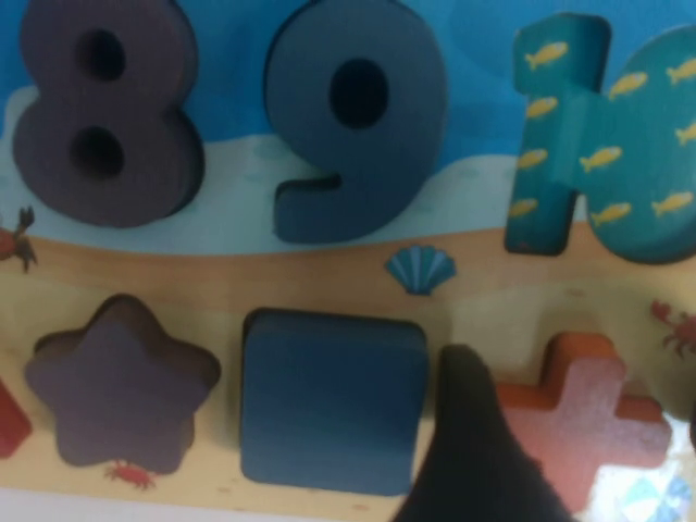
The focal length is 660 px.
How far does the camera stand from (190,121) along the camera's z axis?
0.360ft

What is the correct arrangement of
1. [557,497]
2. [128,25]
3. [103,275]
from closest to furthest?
[557,497], [128,25], [103,275]

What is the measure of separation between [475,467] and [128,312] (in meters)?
0.069

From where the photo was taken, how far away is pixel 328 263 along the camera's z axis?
117 millimetres

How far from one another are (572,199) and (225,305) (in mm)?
64

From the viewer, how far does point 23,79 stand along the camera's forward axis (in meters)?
0.108

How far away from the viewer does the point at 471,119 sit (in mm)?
108

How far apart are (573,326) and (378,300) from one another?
0.035 m

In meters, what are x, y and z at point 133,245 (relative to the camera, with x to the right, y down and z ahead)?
(-0.037, -0.004, 0.118)

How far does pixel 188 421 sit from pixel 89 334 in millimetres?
25

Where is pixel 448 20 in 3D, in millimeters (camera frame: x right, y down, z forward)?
(17, -39, 103)

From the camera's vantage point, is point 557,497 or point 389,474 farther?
point 389,474

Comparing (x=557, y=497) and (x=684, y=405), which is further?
(x=684, y=405)

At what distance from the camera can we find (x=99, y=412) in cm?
12.3

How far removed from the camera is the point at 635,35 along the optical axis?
0.102 meters

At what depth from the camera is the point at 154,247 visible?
0.118m

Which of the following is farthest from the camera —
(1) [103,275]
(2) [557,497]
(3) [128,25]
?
(1) [103,275]

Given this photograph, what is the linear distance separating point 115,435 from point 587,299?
9.1 centimetres

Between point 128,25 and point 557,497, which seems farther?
point 128,25

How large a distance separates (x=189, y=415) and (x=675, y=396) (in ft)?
0.298

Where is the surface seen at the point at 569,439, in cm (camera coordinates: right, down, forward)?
(4.2, 3.1, 12.0)

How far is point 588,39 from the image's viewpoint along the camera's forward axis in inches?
4.09

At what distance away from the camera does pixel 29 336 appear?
126mm
